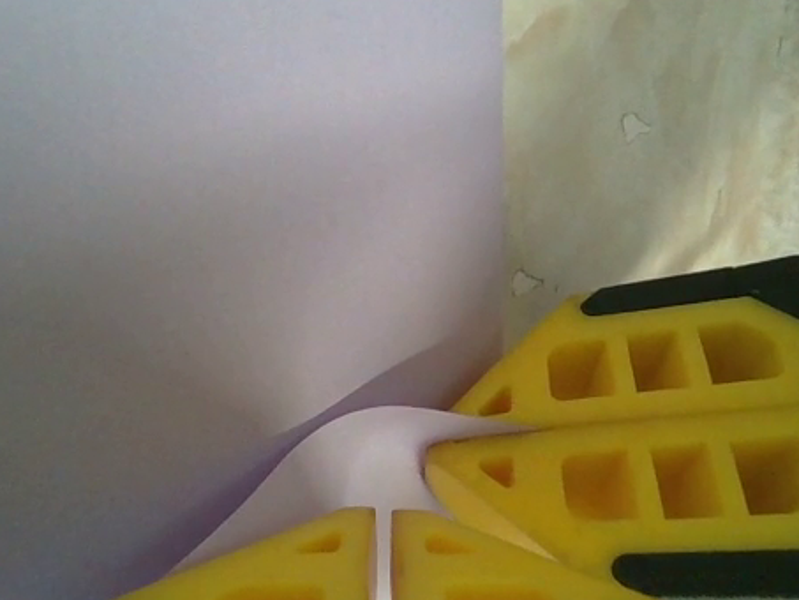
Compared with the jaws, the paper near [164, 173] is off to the left.
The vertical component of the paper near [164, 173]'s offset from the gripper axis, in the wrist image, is 5 centimetres up.
